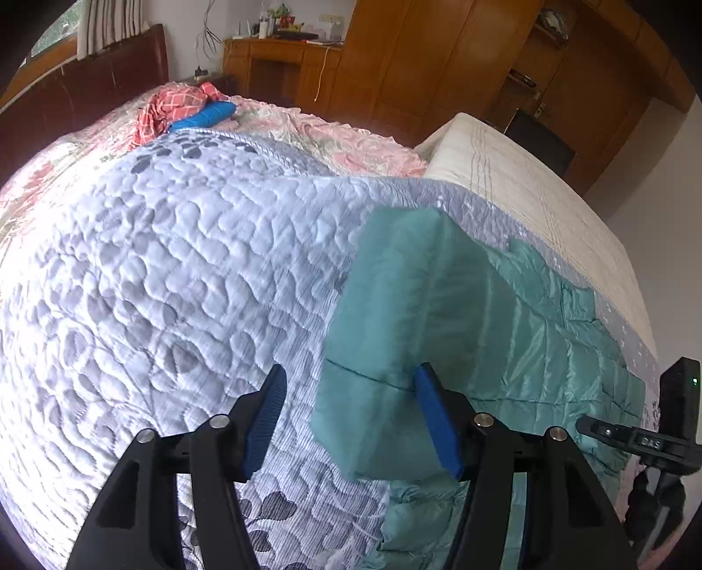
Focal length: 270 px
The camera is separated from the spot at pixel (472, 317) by 13.6 cm.
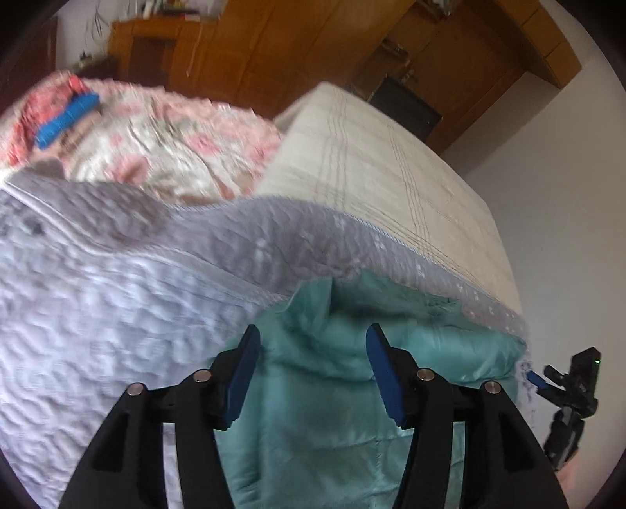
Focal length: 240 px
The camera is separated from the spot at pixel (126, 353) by 12.9 cm.
